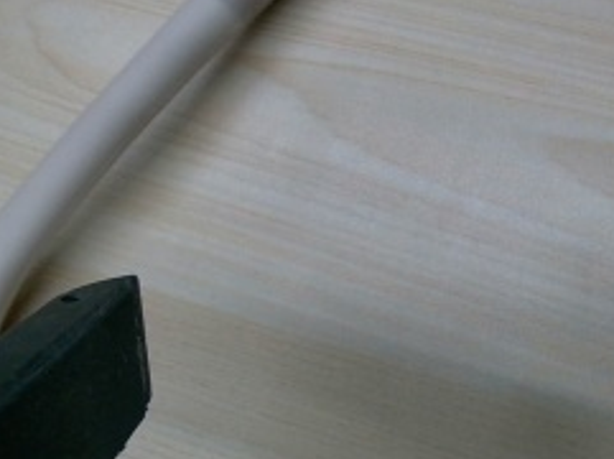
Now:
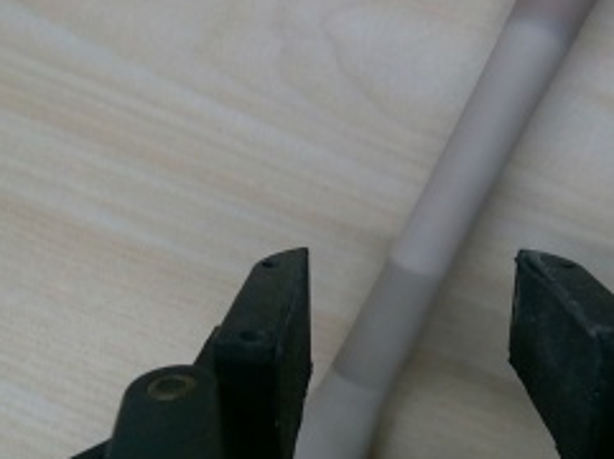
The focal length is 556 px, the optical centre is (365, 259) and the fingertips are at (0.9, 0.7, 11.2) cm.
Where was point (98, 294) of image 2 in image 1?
out of view
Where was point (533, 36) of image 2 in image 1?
[207, 3]
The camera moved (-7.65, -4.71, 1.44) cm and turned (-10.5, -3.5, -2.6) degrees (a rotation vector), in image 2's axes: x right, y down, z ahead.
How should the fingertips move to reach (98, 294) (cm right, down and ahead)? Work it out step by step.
Match in image 1: out of view, so can't triangulate
Depth by eye ≈ 14.0 cm
Right of the camera = (x - centre x) · depth / focal length = (98 - 365) · 14.0 / 556 = -6.7 cm
Down from the camera = (y - centre y) · depth / focal length = (294 - 259) · 14.0 / 556 = 0.9 cm
From the fingertips = (right, down, depth) - fingertips = (-6.7, 0.9, 14.0) - (0.9, 0.7, 11.2) = (-7.6, 0.2, 2.8) cm
Between the fingers? no
